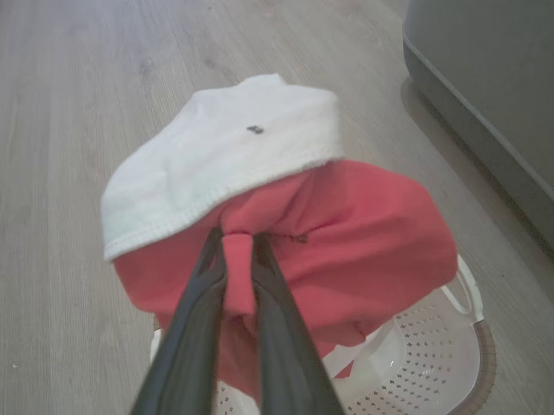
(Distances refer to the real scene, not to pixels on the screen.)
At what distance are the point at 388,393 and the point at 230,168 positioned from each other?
0.363 meters

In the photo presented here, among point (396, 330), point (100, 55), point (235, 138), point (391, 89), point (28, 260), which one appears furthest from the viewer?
point (100, 55)

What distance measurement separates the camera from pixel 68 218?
0.501 metres

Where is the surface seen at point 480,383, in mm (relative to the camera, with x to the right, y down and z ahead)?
(169, 146, 248)

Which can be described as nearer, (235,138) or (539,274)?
(235,138)

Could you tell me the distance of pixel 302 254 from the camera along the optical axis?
0.318 feet

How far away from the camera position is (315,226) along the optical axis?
97mm

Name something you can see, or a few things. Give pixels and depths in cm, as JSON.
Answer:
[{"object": "red-and-white clothing", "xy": [351, 230], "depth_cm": 9.6}]

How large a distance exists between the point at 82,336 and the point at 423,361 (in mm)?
476

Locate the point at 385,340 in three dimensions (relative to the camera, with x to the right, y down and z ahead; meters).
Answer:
(0.140, 0.174, 0.388)

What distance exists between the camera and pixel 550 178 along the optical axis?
34.3 cm

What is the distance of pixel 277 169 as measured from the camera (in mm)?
88

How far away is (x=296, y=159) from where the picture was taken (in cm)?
8.9

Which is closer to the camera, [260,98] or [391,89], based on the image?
[260,98]

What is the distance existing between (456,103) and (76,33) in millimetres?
1016

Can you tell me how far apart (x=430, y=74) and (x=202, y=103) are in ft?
1.560

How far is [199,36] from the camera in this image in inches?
28.32

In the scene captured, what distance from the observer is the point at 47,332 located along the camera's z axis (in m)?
0.418
